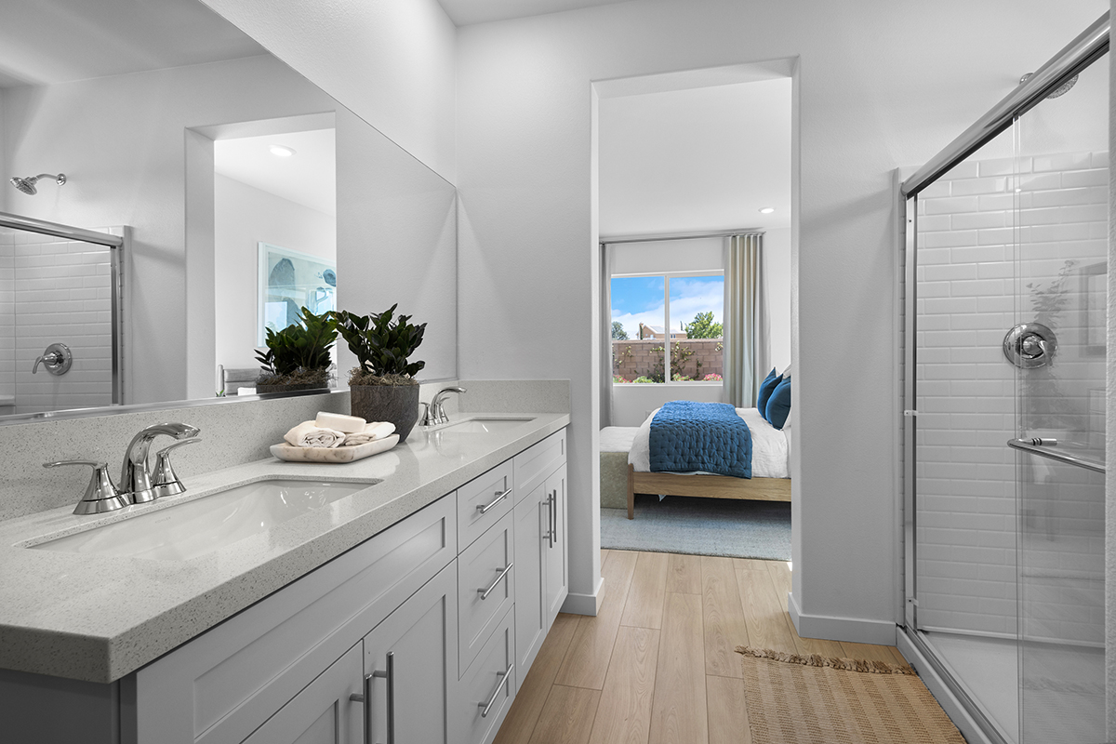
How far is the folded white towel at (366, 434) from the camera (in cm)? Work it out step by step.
Endpoints: (344, 441), (395, 426)
Real size ≈ 14.4 cm
Size in pixels = √((395 − 344)² + (441 − 426)²) = 53 px
Focal length ≈ 550 px
Depth = focal length × real size / size in pixels = 550 × 14.4 / 53 = 149.4 cm
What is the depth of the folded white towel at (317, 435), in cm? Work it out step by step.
Endpoints: (285, 434), (344, 437)
Real size ≈ 14.9 cm
Size in pixels = √((344 − 285)² + (437 − 434)²) = 59 px
Depth = focal length × real size / size in pixels = 550 × 14.9 / 59 = 138.9 cm
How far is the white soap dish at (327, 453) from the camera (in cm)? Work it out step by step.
Endpoints: (271, 453), (397, 443)
Real size ≈ 30.8 cm
Size in pixels = √((397 − 271)² + (453 − 443)²) = 126 px
Depth = focal length × real size / size in pixels = 550 × 30.8 / 126 = 134.4 cm
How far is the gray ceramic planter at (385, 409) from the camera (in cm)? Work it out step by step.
Endpoints: (350, 413), (418, 413)
Real size ≈ 20.6 cm
Size in pixels = 418 − 350 = 68 px
Depth = focal length × real size / size in pixels = 550 × 20.6 / 68 = 166.6 cm
